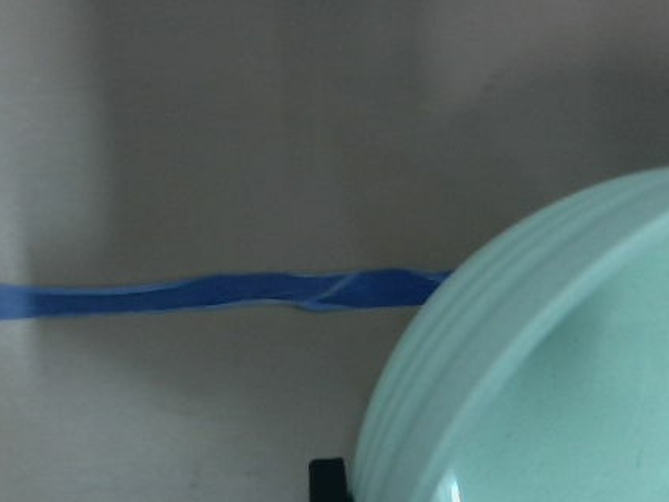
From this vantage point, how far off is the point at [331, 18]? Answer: 0.174 m
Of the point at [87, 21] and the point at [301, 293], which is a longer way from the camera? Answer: the point at [301, 293]
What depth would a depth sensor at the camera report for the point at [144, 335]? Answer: 0.181 m
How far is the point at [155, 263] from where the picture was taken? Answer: 0.178 m
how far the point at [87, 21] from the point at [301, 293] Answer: 0.083 m
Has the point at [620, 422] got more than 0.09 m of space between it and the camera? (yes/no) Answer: yes
